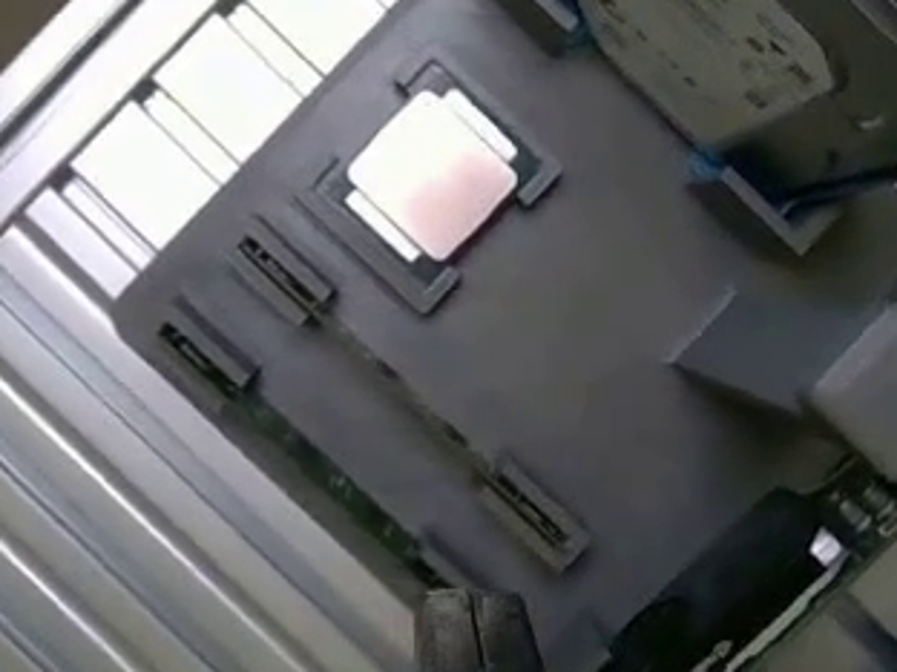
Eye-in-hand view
In reality, the processor chip at pixel (432, 173) is two inches wide.
